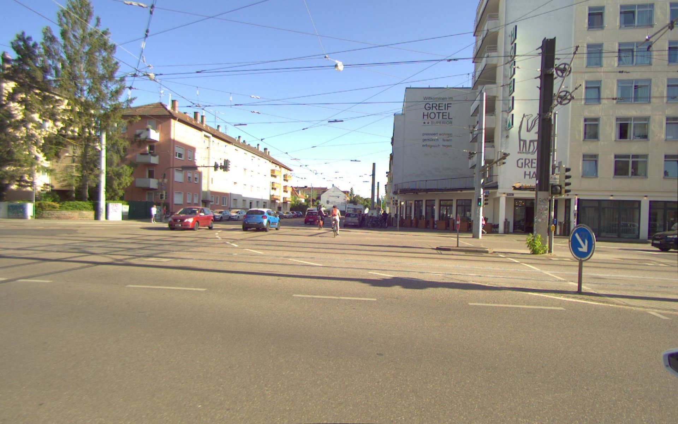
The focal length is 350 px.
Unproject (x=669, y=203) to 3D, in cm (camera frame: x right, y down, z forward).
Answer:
(2597, -82, 2754)

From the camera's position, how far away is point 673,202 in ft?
90.9

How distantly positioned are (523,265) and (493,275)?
8.19 feet

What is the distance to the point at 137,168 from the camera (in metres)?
42.4

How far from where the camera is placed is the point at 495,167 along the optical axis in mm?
29432

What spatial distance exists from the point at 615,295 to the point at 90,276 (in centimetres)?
948

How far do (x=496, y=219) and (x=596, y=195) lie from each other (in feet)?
25.8

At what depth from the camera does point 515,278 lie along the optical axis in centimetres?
737

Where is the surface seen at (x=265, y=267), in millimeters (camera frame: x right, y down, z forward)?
(-1766, 1165, 8020)

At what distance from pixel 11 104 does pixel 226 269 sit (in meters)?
40.1

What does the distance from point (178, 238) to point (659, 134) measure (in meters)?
34.5

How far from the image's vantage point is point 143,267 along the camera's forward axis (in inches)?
294

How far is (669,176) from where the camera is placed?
1059 inches

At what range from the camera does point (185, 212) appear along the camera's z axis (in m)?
21.3

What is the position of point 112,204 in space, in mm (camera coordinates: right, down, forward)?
(-22065, -934, 33431)

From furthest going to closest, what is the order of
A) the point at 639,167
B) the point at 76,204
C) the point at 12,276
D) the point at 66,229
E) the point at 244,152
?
the point at 244,152 → the point at 76,204 → the point at 639,167 → the point at 66,229 → the point at 12,276

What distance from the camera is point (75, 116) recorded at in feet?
98.4

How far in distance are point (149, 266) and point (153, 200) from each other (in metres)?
36.5

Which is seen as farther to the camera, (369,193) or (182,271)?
(369,193)

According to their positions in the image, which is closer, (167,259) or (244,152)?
(167,259)

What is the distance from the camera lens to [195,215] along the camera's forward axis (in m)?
22.0

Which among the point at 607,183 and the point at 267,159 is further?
the point at 267,159

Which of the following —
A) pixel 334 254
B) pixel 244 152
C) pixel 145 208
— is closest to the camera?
pixel 334 254
